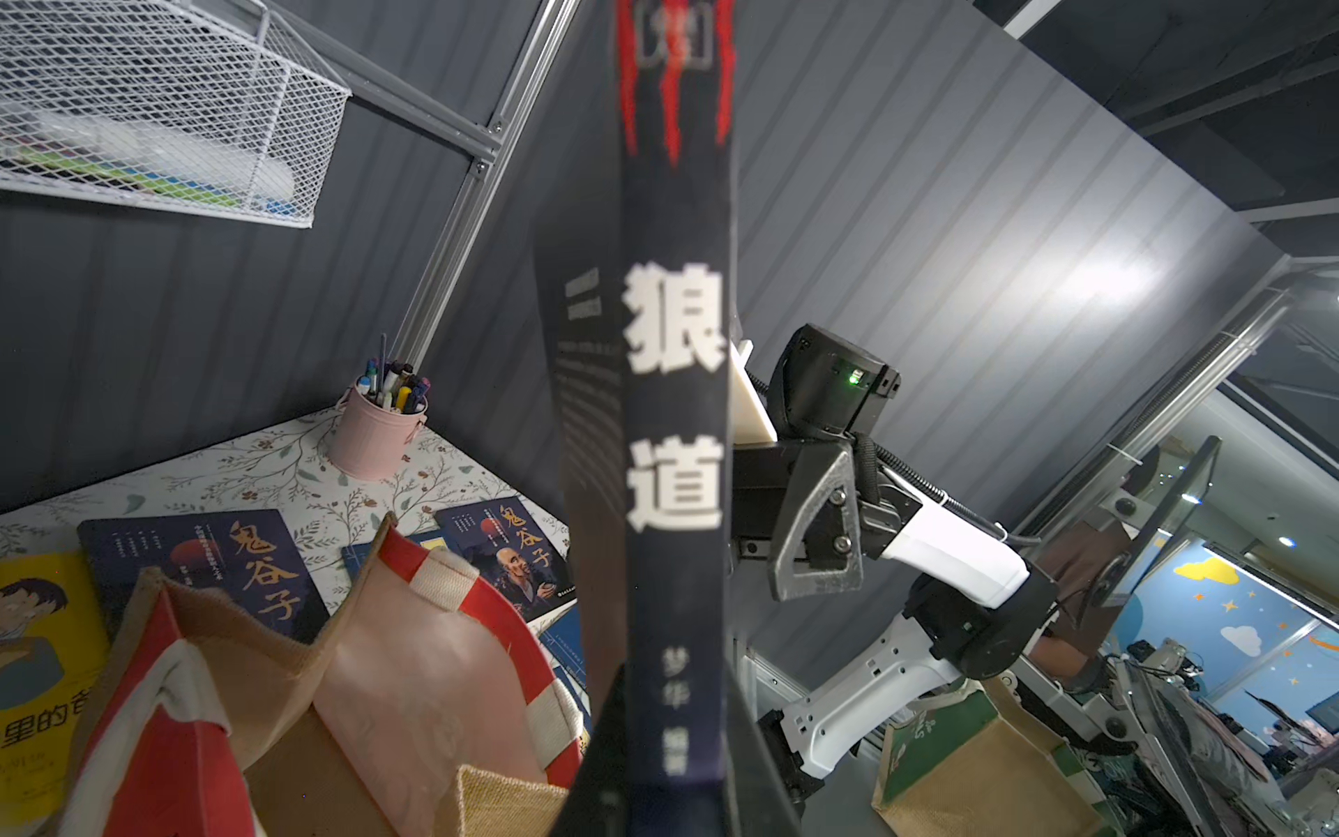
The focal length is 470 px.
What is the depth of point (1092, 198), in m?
0.630
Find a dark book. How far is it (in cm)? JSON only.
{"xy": [490, 530], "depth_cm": 72.2}
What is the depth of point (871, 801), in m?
0.753
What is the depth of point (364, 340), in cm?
74.1
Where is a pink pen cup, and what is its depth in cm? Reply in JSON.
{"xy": [374, 434], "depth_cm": 64.5}
